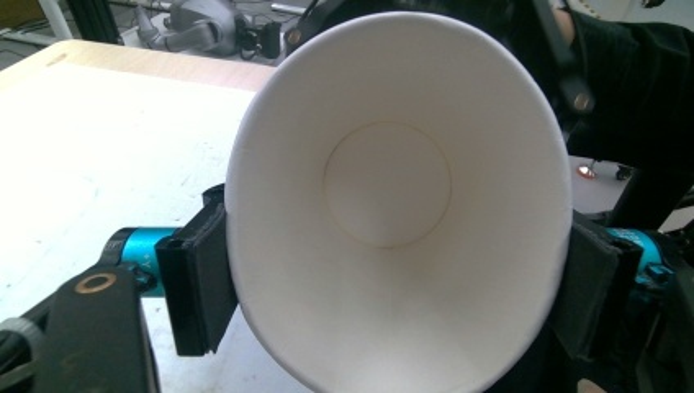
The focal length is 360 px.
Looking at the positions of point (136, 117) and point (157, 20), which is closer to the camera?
point (136, 117)

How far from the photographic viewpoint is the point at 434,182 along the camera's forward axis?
4.32 inches

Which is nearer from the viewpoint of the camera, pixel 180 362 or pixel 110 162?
pixel 180 362

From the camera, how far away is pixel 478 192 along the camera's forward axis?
0.319 ft

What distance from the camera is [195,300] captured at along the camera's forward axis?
0.226 ft

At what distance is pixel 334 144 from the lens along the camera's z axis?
4.11 inches

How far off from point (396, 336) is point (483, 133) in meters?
0.057

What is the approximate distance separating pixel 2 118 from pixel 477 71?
1.667ft

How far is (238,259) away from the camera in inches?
3.11

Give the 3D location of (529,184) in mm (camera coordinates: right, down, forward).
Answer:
(43, -3, 84)

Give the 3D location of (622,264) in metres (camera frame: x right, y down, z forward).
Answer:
(0.051, 0.013, 0.066)

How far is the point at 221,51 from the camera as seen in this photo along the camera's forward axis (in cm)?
184.8

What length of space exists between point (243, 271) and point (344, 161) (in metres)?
0.047

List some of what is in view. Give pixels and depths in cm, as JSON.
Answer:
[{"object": "cup", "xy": [385, 179], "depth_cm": 11.2}]

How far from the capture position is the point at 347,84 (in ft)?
0.293

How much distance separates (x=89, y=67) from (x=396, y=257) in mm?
554

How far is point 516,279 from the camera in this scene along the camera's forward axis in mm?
85

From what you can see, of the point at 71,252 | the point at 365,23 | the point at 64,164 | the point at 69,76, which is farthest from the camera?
the point at 69,76
